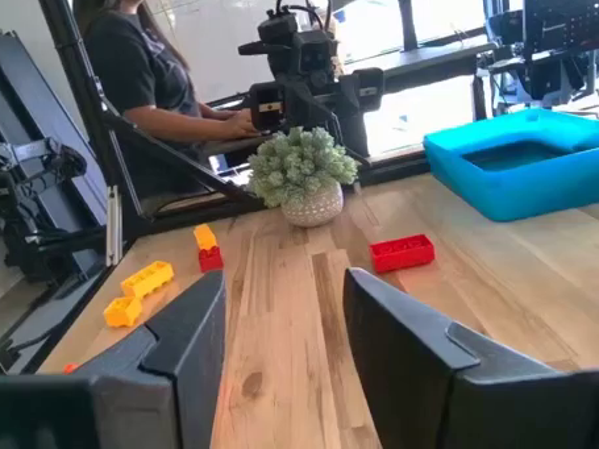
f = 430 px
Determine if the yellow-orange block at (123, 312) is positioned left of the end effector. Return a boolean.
true
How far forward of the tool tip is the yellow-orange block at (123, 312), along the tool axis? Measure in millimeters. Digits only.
328
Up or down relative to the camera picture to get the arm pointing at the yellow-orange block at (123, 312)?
down
